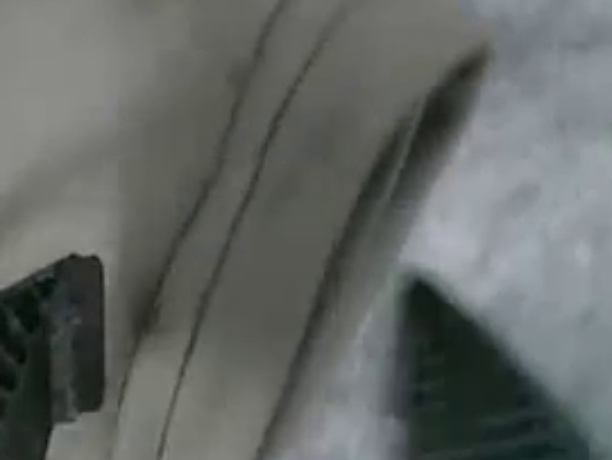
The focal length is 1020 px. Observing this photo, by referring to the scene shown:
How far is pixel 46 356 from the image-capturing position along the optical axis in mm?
117

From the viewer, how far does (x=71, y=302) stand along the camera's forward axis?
12.4cm

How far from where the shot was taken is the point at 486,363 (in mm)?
114

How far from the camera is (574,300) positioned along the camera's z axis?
181 mm

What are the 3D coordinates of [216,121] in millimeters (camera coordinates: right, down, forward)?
(-12, -15, 142)

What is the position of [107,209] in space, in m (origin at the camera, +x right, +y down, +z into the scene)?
(-0.028, -0.003, 0.146)

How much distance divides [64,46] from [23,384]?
4.9 cm

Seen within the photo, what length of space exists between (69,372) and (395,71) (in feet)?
0.191

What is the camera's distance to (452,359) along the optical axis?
0.116m

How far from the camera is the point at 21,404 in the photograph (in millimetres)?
106

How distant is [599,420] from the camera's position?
0.195 meters

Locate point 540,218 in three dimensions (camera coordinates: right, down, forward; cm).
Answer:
(3.8, -0.2, 17.2)

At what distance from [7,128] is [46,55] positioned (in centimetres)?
1.2

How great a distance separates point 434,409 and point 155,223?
5.7cm

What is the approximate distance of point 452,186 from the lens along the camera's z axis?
0.168 m

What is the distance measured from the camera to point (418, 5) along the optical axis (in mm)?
139
